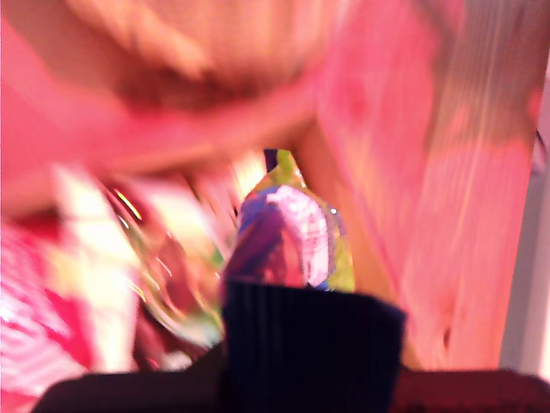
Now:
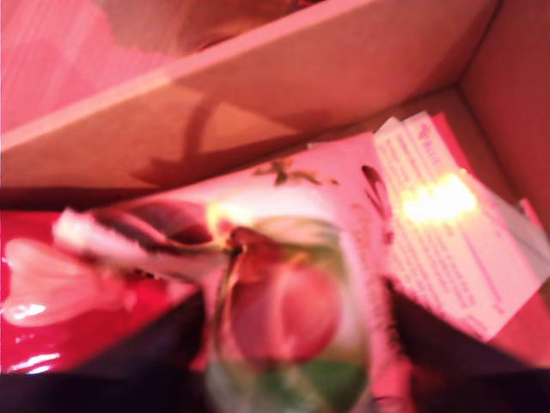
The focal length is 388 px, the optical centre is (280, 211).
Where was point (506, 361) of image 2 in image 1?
on the gripper
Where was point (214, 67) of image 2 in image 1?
[156, 166]
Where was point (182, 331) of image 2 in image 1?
on the gripper
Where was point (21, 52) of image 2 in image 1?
out of view
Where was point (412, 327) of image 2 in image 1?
on the gripper
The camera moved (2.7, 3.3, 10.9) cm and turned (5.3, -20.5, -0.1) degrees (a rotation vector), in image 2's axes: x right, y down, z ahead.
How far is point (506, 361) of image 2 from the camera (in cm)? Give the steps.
Same point in image 1: it moves with the camera, so can't triangulate
Depth: about 8.1 cm
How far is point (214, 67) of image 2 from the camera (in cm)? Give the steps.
Same point in image 1: (156, 166)
Lens distortion: small
Without the rotation = (156, 166) rotated by (-5.3, 20.5, 0.1) degrees = (299, 204)
Parallax in y = 204 - 67 = 137 px
Pixels from centre = 204 - 211 = -7 px
Depth = (focal length * move down - pixels from centre * move ahead) / parallax = (388 * 3.3 - (-7) * 10.9) / 137 = (1280.4 - (-76.3)) / 137 = 1356.7 / 137 = 9.9 cm
